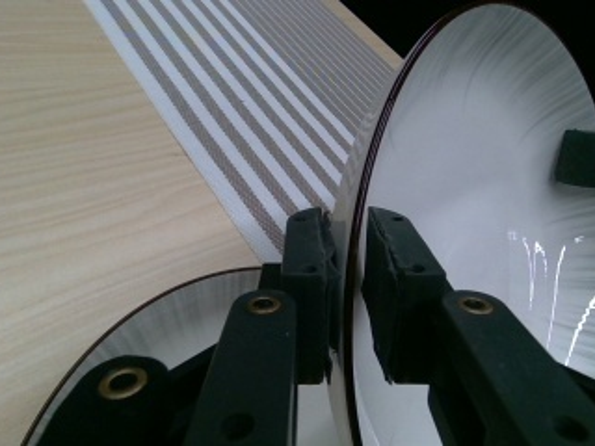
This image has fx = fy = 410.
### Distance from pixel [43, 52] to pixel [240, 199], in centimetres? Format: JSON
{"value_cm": 17.6}

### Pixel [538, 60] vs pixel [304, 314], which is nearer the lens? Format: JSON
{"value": "pixel [304, 314]"}

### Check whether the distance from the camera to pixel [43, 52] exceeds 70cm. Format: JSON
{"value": false}

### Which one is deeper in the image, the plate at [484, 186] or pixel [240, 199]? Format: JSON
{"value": "pixel [240, 199]"}

